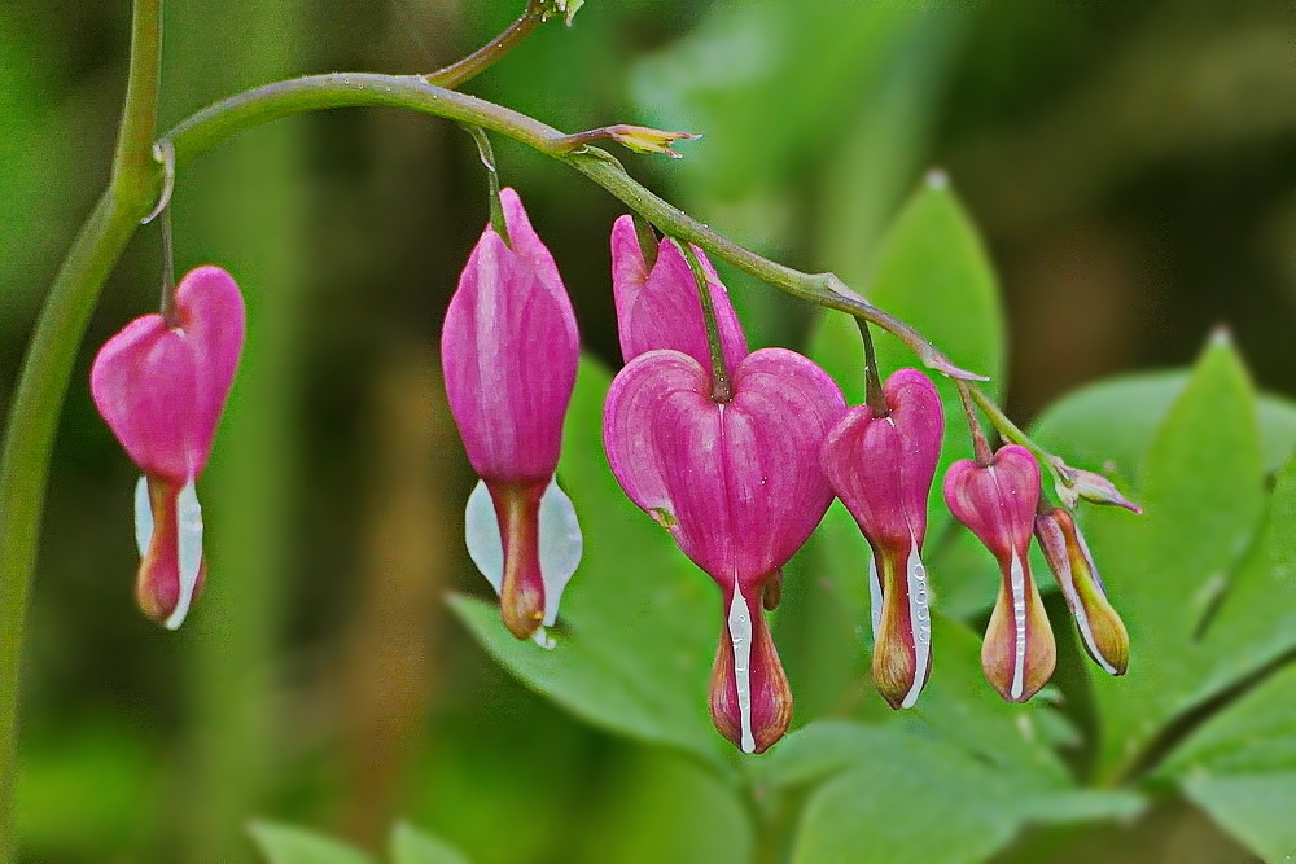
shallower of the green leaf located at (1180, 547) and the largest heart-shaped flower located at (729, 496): The largest heart-shaped flower.
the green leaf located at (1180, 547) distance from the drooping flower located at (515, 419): 6.7 centimeters.
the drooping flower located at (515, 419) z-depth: 12.5 centimeters.
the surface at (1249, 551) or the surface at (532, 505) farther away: The surface at (1249, 551).
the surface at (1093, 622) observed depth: 11.5 centimeters.
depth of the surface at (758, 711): 12.2 centimeters.
